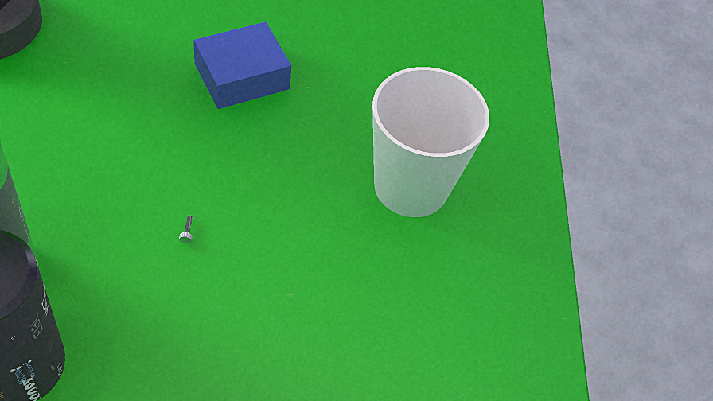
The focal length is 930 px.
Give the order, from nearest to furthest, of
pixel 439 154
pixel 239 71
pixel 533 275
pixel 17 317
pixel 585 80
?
pixel 17 317 → pixel 439 154 → pixel 533 275 → pixel 239 71 → pixel 585 80

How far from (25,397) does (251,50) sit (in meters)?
0.336

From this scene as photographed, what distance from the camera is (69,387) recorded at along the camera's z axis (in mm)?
626

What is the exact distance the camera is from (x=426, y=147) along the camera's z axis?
0.758m

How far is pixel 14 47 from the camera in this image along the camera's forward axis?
782 mm

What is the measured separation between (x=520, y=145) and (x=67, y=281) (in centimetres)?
38.3

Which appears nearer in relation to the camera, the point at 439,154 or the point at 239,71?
the point at 439,154

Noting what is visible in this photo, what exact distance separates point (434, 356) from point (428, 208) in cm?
12.2

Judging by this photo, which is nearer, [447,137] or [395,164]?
[395,164]

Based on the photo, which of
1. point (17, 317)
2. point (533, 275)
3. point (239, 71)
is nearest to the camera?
point (17, 317)

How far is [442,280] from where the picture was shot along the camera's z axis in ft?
2.320

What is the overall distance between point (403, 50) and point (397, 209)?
0.182 meters

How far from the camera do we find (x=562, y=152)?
1.809 metres

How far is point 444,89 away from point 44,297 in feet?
1.081

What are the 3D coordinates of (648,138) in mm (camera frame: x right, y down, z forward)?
(581, -124, 1855)

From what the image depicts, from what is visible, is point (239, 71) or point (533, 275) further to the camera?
point (239, 71)

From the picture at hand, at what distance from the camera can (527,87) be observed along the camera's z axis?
0.836 metres

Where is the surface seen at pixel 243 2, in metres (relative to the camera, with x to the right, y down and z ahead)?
(-0.105, -0.182, 0.859)

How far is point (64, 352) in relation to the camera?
62.8 centimetres

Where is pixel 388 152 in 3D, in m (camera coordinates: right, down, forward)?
(0.023, -0.035, 0.675)

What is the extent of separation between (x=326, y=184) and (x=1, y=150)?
0.263 meters

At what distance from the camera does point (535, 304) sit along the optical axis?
0.704 m

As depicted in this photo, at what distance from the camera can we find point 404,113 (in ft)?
2.398
